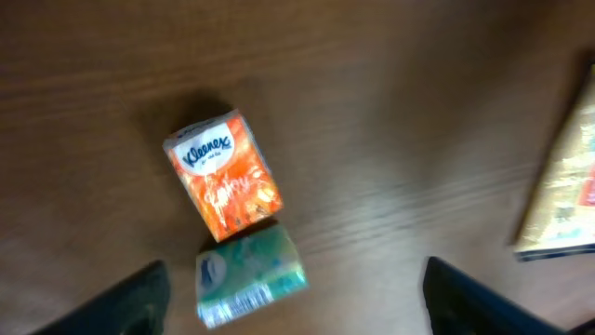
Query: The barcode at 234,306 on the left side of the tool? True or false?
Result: True
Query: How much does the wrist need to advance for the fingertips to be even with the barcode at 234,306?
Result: Roughly 6.8 centimeters
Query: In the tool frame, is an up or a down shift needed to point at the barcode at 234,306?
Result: Down
